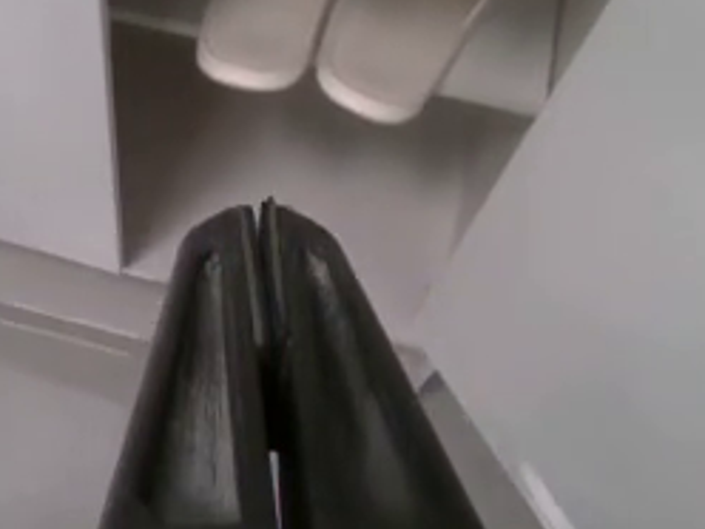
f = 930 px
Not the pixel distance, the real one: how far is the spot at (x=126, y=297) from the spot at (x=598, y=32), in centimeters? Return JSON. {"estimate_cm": 59.3}
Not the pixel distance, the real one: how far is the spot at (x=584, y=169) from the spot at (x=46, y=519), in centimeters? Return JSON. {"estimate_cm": 60.8}
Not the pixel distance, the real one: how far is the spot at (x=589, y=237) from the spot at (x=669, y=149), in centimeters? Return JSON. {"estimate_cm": 9.1}
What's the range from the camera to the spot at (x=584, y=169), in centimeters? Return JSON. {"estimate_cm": 57.1}
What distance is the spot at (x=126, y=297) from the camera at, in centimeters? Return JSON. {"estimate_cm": 95.7}
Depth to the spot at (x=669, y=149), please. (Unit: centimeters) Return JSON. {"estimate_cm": 51.3}
